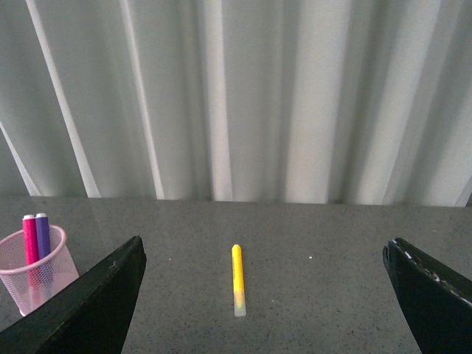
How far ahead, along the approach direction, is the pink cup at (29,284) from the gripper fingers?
17.6 cm
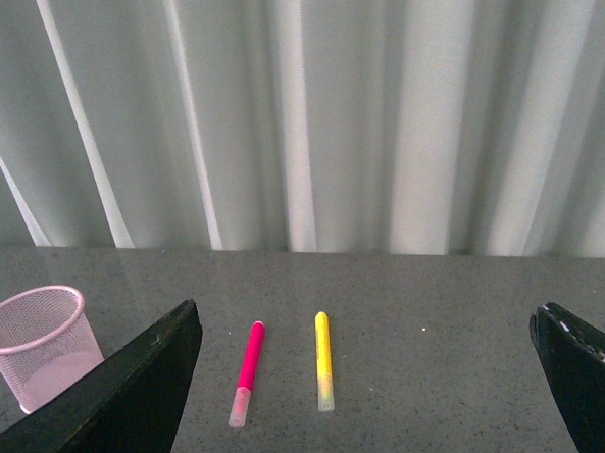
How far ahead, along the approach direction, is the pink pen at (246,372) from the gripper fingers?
21.8 cm
